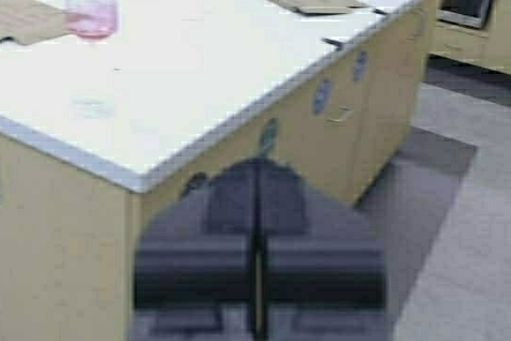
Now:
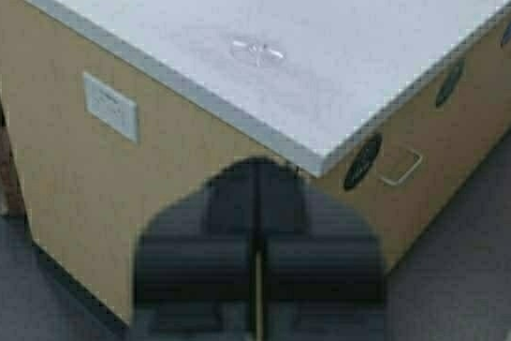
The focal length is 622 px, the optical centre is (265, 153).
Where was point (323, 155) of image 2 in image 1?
[143, 170]
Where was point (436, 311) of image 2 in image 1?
out of view
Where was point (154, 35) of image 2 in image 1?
[8, 102]
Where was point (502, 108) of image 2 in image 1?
[338, 173]
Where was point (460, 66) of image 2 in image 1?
[274, 125]
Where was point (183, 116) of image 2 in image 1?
[36, 167]
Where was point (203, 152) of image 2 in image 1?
[55, 196]
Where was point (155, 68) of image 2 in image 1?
[8, 126]
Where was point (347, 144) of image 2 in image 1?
[167, 166]
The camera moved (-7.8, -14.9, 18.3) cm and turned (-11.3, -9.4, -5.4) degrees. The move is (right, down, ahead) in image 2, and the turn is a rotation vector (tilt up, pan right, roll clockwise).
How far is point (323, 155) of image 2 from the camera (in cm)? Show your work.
Same point in image 1: (143, 170)
Lens distortion: small
Corrected for the turn = (143, 170) rotated by (11.3, 9.4, 5.4) degrees = (250, 40)
Parallax in y = 40 - 155 = -115 px
Pixels from centre = 40 - 153 = -113 px
Depth = (focal length · move down - pixels from centre · move ahead) / parallax = (622 · (-14.9) - (-113) · 18.3) / (-115) = (-9267.8 - (-2067.9)) / (-115) = -7199.9 / (-115) = 62.6 cm
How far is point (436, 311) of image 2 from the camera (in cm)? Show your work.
Same point in image 1: out of view, so can't triangulate
Depth by eye ≈ 147.7 cm
